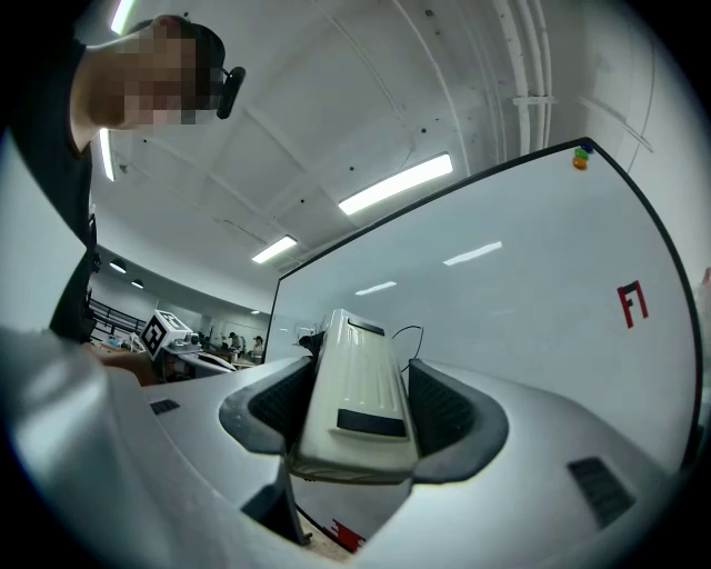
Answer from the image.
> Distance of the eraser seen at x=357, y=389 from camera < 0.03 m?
No
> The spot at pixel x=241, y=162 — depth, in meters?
2.02 m
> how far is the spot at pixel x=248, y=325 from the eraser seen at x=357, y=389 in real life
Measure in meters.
6.47 m
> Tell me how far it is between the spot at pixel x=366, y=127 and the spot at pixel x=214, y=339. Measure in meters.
6.67 m
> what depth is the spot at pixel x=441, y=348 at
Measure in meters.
0.24 m
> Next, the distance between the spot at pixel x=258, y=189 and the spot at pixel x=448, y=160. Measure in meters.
2.93 m
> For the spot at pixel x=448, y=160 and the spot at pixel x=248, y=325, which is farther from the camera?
The spot at pixel x=248, y=325
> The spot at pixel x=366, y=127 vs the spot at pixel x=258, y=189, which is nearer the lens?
The spot at pixel x=366, y=127
